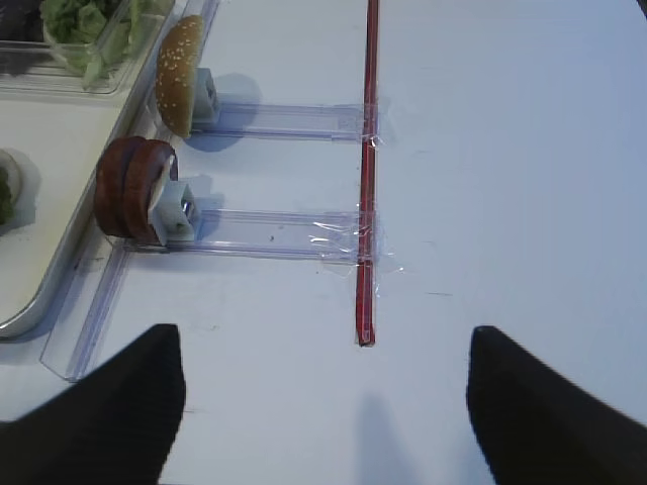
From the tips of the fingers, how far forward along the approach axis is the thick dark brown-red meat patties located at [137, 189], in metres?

0.184

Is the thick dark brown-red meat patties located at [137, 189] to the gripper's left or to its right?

left

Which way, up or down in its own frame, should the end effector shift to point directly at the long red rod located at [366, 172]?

down

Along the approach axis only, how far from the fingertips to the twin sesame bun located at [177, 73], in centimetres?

24.7

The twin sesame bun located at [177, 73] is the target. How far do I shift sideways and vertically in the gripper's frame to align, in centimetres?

9.7 left / 4.8 up

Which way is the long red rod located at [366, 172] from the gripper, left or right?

right

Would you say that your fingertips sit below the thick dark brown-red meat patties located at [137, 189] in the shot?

yes

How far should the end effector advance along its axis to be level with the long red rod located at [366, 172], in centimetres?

26.8

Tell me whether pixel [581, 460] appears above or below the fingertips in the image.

below

